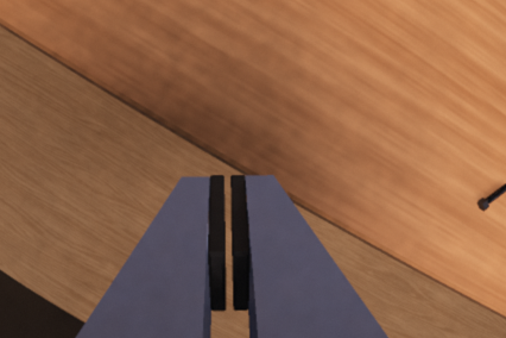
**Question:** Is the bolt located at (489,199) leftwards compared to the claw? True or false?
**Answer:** False

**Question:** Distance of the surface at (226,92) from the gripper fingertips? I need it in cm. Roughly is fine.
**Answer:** 15 cm

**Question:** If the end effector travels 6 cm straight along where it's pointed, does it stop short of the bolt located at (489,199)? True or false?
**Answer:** True

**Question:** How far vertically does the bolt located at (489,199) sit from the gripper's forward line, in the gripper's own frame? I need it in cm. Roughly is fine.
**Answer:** Down by 10 cm

